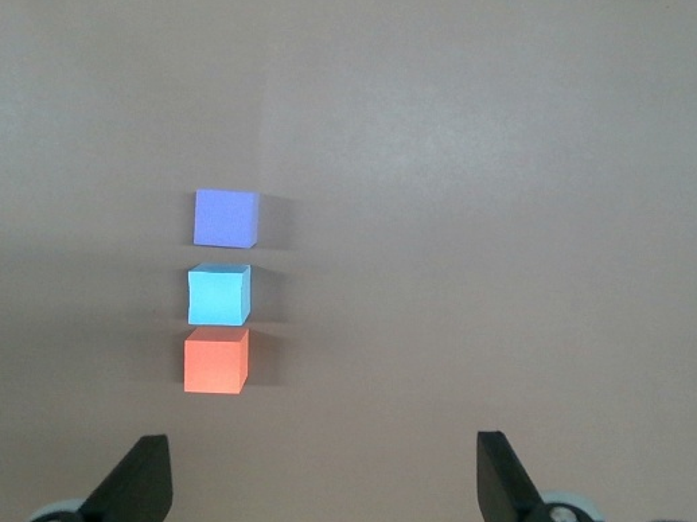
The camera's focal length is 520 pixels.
- I need to know whether the blue block at pixel x=218, y=289 is less than 0.2 m from the hand's fingertips.
= no
- I need to know whether the orange block at pixel x=215, y=350 is less than 0.22 m from the hand's fingertips.
= no
